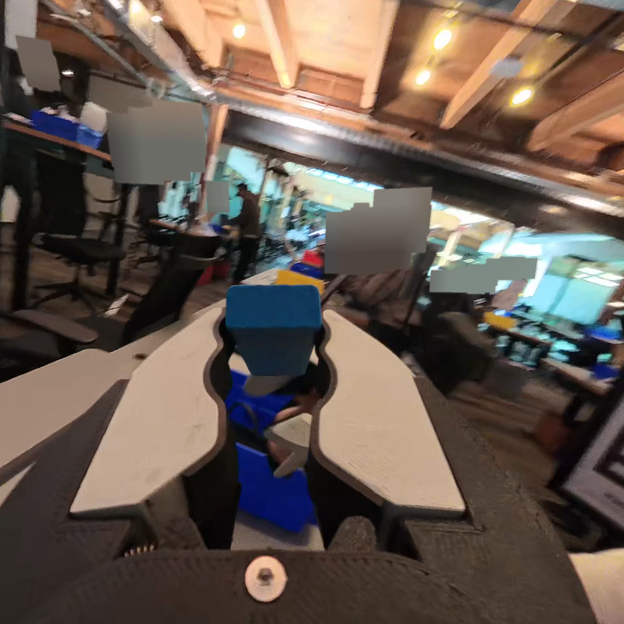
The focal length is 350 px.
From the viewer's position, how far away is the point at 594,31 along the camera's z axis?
11.845 ft

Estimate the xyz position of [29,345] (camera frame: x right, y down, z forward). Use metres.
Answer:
(-0.968, 0.119, 1.080)

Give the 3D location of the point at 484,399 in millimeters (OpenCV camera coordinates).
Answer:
(1774, 949, 3798)

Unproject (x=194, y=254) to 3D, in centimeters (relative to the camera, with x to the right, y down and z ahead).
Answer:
(-41.2, -18.9, 116.9)

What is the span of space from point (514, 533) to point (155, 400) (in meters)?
0.077

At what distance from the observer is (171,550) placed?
0.051 meters

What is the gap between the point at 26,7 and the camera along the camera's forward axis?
4244mm

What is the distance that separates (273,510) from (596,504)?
67.9 cm

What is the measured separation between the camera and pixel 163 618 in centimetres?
4.0

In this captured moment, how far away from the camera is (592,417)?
744mm

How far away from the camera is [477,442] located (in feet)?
0.255

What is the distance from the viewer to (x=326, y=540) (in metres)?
0.403

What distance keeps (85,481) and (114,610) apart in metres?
0.027

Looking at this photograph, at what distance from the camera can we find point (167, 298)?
120.3 cm

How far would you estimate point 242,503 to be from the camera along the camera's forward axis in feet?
1.452

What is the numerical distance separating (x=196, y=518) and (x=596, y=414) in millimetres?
903

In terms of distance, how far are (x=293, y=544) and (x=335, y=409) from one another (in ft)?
1.448
